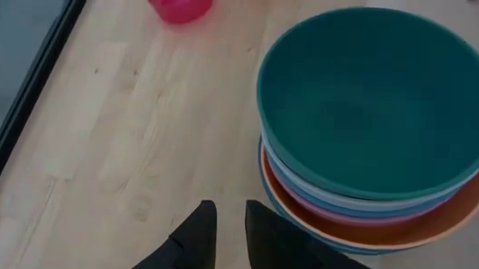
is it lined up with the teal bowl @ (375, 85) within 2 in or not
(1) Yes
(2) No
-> 2
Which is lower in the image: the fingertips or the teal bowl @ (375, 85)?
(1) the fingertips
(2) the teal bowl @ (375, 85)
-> 1
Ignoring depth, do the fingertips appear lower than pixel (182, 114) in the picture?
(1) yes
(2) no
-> 1
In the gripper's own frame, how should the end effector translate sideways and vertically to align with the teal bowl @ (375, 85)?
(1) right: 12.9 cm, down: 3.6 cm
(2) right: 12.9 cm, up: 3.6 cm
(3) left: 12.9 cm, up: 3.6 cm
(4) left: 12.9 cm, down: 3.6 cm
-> 2
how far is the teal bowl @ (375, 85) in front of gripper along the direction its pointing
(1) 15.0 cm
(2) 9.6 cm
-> 1
